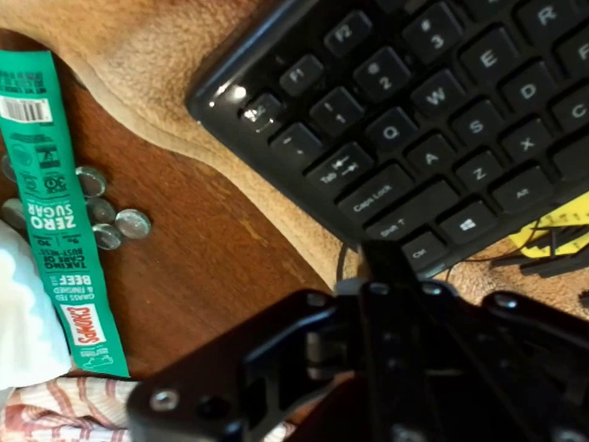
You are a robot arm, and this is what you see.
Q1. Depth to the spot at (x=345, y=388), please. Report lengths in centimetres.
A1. Maybe 9.2 cm.

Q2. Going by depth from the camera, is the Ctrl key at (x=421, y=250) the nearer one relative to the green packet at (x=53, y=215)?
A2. Yes.

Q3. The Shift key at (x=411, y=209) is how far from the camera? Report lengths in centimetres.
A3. 18.2 cm or so.

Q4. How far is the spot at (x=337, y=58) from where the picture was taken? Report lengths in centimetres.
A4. Its depth is about 14.3 cm.

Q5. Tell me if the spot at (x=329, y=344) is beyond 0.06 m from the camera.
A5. Yes.

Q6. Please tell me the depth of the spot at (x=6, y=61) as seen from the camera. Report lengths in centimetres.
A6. 18.5 cm.

